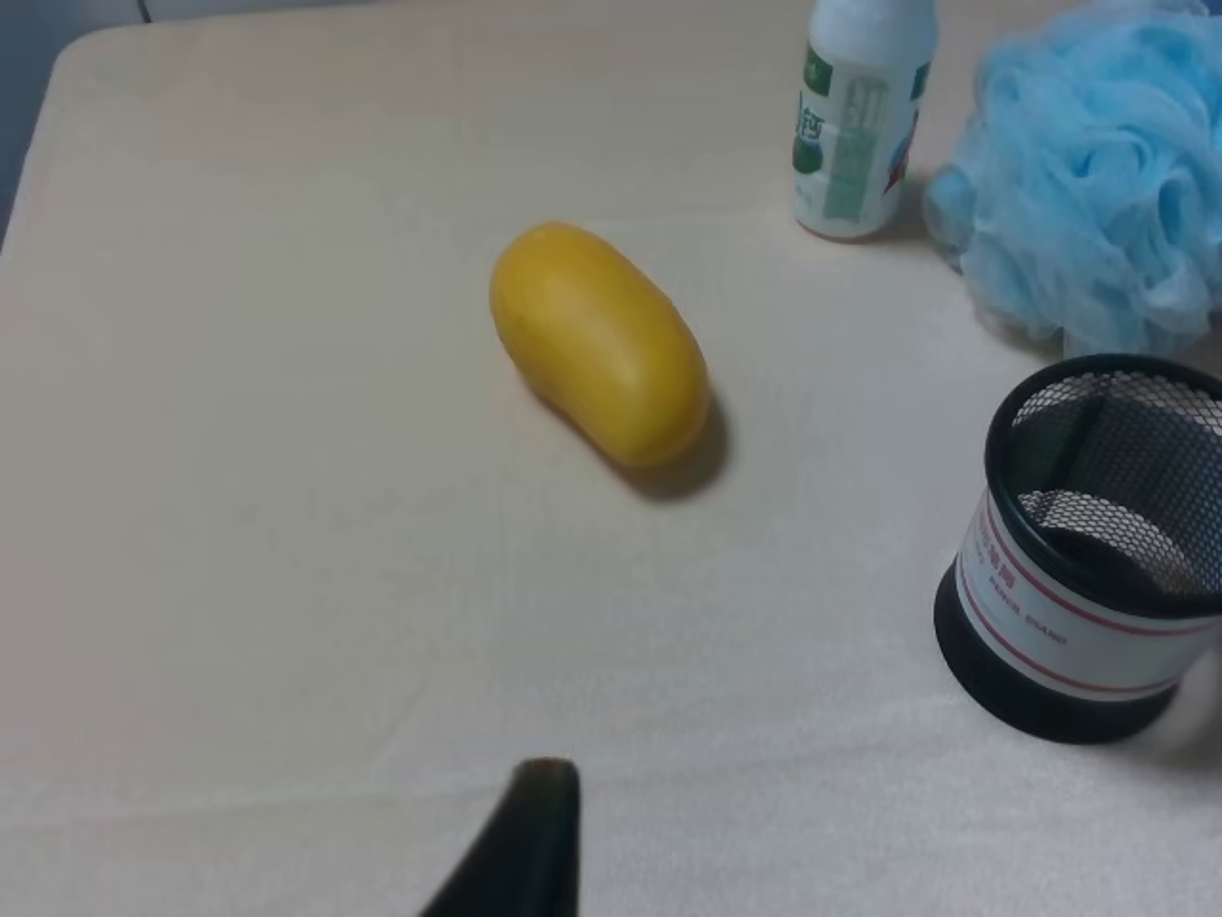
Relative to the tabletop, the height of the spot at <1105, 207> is 0.075 m.
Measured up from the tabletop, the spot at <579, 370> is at 0.045 m.
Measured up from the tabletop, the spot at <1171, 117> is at 0.097 m.
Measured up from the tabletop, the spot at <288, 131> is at 0.000 m.
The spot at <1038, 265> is 0.051 m above the tabletop.
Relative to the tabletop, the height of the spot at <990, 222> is 0.046 m.
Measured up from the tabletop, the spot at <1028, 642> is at 0.050 m.
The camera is 0.362 m above the tabletop.
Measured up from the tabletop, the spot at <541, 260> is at 0.052 m.
